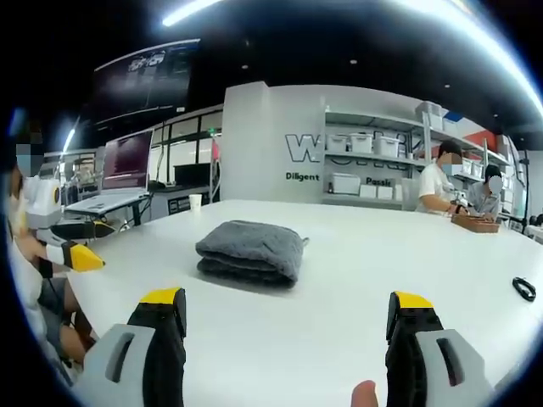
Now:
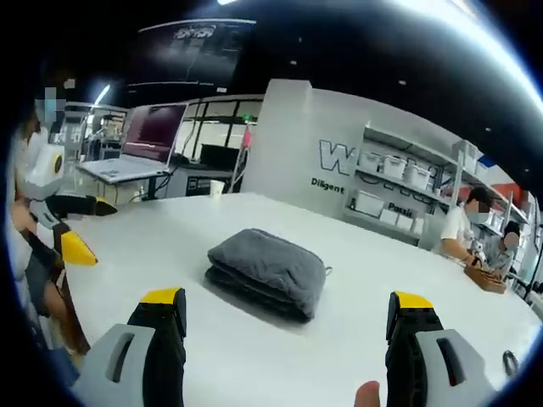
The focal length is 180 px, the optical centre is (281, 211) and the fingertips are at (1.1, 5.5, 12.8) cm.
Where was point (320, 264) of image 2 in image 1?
[294, 234]
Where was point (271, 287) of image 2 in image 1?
[252, 259]
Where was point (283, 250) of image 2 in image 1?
[258, 229]
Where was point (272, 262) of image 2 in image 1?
[249, 239]
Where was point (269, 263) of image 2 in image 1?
[246, 240]
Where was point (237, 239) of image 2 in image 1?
[217, 231]
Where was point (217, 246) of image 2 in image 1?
[202, 240]
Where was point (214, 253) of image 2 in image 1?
[200, 245]
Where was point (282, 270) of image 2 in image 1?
[259, 244]
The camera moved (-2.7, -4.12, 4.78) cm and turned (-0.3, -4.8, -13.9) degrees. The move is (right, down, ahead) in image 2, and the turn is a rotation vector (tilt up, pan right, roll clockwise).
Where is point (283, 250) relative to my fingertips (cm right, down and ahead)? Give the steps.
In image 1: (258, 229)
Lens distortion: small
Corrected for the turn = (258, 229) rotated by (0.3, 4.8, 13.9) degrees = (270, 224)
Parallax in y = 224 - 250 = -26 px
Pixels from centre = 224 - 211 = 13 px
Depth = (focal length × move down - pixels from centre × move ahead) / parallax = (180 × (-4.12) - 13 × 4.78) / (-26) = (-741.6 - 62.14) / (-26) = -803.74 / (-26) = 30.9 cm
Right of the camera ≈ 0.5 cm
Down from the camera ≈ 6.8 cm
Offset = (right, down, depth) - fingertips = (0.5, 6.8, 30.9) - (1.1, 5.5, 12.8) = (-0.6, 1.3, 18.1) cm
Is that point where the fingertips would close? no
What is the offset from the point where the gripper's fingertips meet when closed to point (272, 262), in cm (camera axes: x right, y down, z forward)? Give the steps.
In image 1: (249, 239)
Lens distortion: small
Corrected for the turn = (249, 239) rotated by (0.3, 4.8, 13.9) degrees = (259, 231)
Parallax in y = 231 - 262 = -31 px
Pixels from centre = 231 - 211 = 20 px
Depth = (focal length × move down - pixels from centre × move ahead) / parallax = (180 × (-4.12) - 20 × 4.78) / (-31) = (-741.6 - 95.6) / (-31) = -837.2 / (-31) = 27.0 cm
Right of the camera ≈ -1.3 cm
Down from the camera ≈ 7.8 cm
Offset = (right, down, depth) - fingertips = (-1.3, 7.8, 27.0) - (1.1, 5.5, 12.8) = (-2.4, 2.3, 14.2) cm
Is that point where the fingertips would close? no
